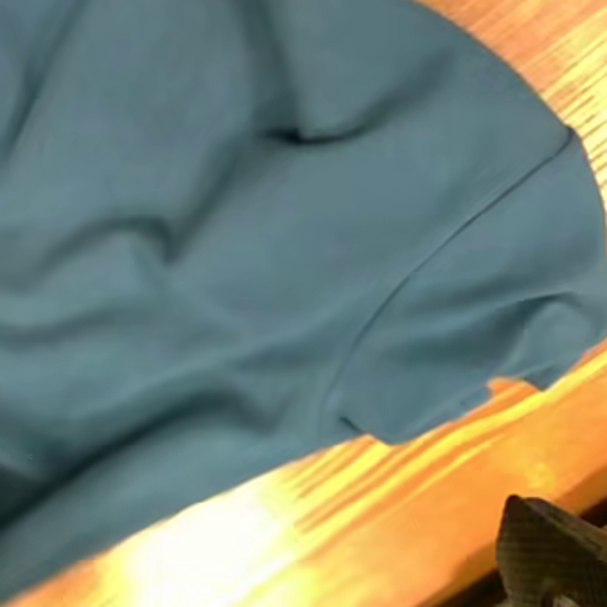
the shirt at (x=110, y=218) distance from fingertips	22 centimeters
